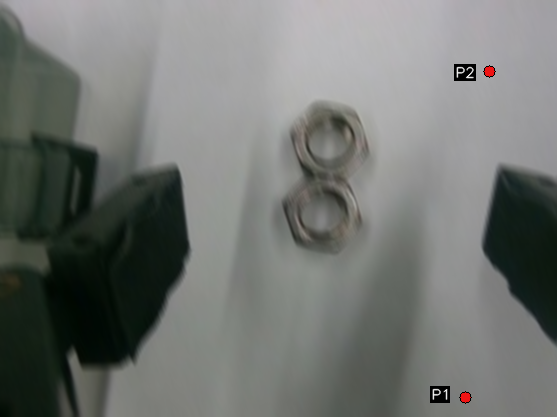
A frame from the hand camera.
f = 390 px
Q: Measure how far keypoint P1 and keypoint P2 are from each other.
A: about 10.6 centimetres
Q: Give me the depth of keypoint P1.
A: about 12.1 centimetres
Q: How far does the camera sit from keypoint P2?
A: about 12.3 centimetres
